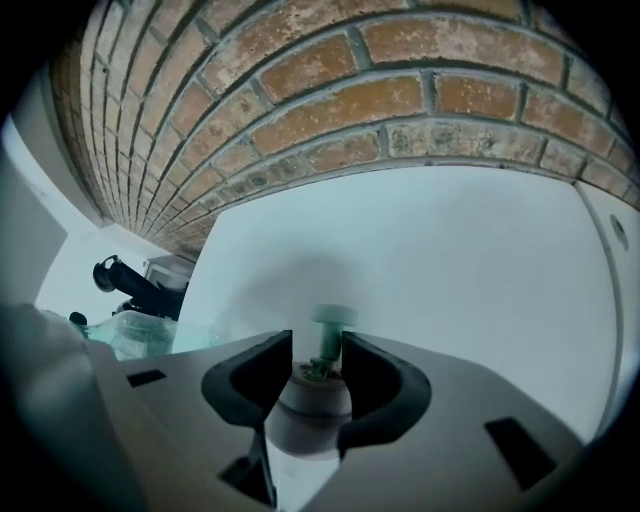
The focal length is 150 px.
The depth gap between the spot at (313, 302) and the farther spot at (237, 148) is 3.3 cm.
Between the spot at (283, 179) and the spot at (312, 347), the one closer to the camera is the spot at (312, 347).
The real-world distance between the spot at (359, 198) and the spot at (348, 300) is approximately 13.6 cm.
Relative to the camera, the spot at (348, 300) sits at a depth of 15.1 cm.
